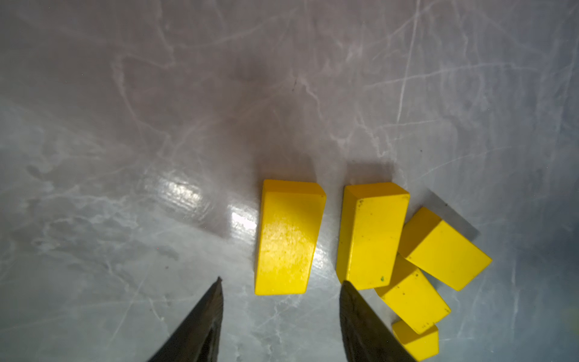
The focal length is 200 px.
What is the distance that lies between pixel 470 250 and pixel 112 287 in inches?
8.31

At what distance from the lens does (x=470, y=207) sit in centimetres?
13.3

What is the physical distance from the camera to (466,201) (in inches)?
5.15

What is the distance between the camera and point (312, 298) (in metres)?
0.140

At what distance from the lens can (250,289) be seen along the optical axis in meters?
0.129

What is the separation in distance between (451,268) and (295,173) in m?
0.118

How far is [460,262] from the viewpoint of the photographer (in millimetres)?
127

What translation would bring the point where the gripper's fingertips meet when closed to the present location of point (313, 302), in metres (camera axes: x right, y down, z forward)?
(0.021, 0.031, 0.046)

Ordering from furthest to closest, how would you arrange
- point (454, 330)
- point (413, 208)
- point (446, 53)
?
1. point (454, 330)
2. point (413, 208)
3. point (446, 53)

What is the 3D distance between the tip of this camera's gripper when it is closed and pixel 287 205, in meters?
0.039

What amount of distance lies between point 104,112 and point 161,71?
0.093 feet

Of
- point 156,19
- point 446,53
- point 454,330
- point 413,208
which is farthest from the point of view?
point 454,330

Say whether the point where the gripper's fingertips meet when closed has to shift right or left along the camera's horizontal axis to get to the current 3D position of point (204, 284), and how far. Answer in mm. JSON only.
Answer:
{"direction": "left", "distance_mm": 47}

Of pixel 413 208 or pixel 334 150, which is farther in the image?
pixel 413 208

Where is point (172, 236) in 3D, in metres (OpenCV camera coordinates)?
(-0.058, 0.029, 0.107)

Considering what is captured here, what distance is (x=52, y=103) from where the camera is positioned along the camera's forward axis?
0.079 m

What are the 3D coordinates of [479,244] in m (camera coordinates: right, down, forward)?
(0.144, 0.046, 0.148)

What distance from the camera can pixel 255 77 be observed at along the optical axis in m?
0.086

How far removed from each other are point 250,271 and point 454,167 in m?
0.135

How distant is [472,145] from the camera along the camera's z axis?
11.6 cm

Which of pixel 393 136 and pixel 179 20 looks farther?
pixel 393 136

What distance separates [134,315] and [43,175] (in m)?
0.087

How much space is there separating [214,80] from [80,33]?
0.047 metres

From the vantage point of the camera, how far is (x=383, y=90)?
9.7 centimetres

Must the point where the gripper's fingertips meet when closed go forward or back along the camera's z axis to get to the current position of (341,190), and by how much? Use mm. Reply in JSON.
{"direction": "forward", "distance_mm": 17}

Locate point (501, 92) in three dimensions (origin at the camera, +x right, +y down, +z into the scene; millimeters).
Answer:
(116, -42, 107)

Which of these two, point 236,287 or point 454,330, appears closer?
point 236,287
